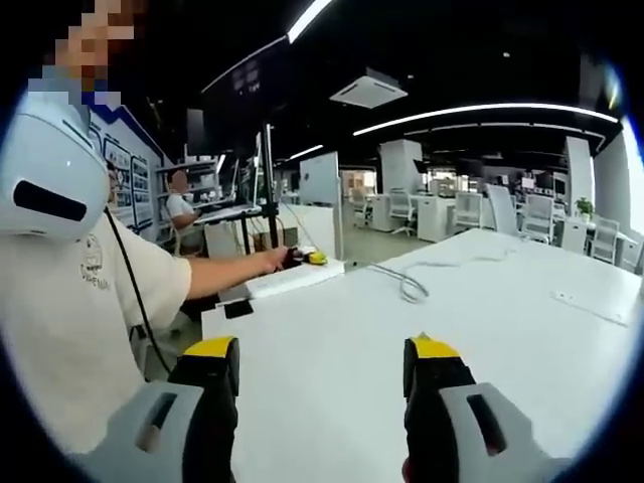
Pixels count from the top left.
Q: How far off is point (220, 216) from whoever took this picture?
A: The estimated depth of point (220, 216) from the camera is 74.5 centimeters.
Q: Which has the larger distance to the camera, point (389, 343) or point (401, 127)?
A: Comparing point (401, 127) and point (389, 343), the more distant object is point (401, 127).
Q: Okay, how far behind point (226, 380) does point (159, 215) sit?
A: Measured from the camera, point (159, 215) sits behind point (226, 380) by 346.2 centimeters.
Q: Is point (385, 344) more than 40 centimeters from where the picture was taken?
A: No
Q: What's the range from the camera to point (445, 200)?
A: Seen from the camera, point (445, 200) lies at a depth of 318.7 centimeters.
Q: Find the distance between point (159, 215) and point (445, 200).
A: Straight-line distance, point (159, 215) to point (445, 200): 563.2 centimeters.
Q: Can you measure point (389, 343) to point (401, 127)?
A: Measured point to point, point (389, 343) and point (401, 127) are 557.5 centimeters apart.
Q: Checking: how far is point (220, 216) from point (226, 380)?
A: The segment joining point (220, 216) and point (226, 380) has a length of 77.0 centimeters.
